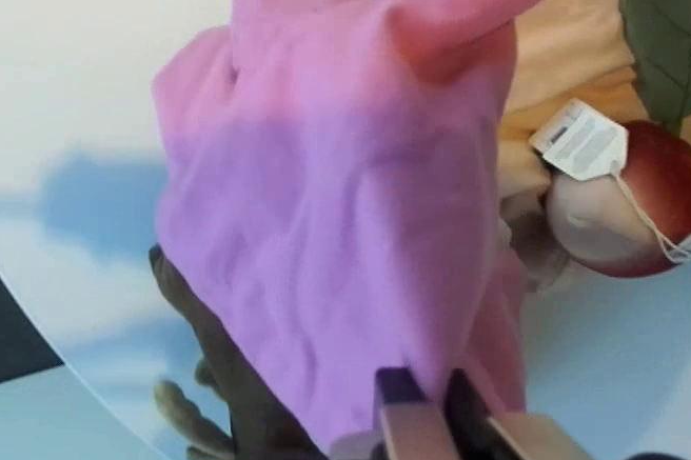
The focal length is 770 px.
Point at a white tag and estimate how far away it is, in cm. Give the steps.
Location: (580, 142)
Edge pixels: (564, 172), (601, 113)
Apparent size = √((601 - 564)² + (172 - 113)²) = 70 px
Real size ≈ 3.5 cm
Depth = focal length · real size / apparent size = 770 · 3.5 / 70 = 38.5 cm
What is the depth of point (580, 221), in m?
0.381
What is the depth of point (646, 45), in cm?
38.2
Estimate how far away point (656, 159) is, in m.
0.373
